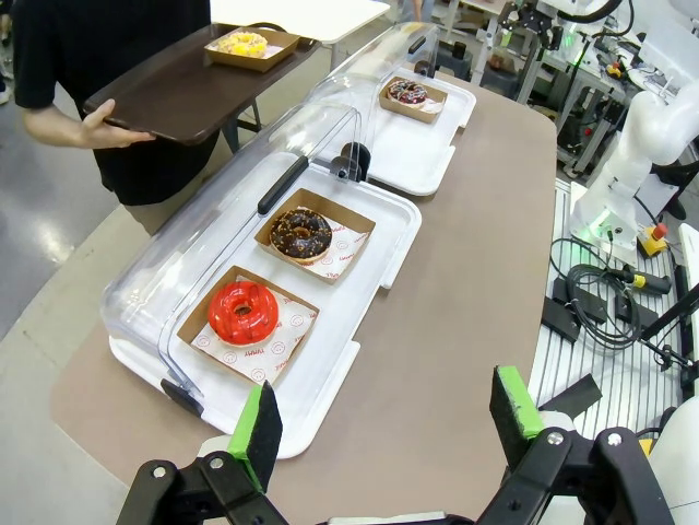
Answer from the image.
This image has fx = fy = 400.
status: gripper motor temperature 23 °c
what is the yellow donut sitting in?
a small cardboard box
How far is the red donut at column 243, row 311 from where the picture was taken?
50.5 cm.
would the chocolate donut at column 301, row 233 be more than 6 cm across
True or false?
True.
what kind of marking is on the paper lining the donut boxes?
red printing on white
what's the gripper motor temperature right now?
the gripper motor is at 23 °c.
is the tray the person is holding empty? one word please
no
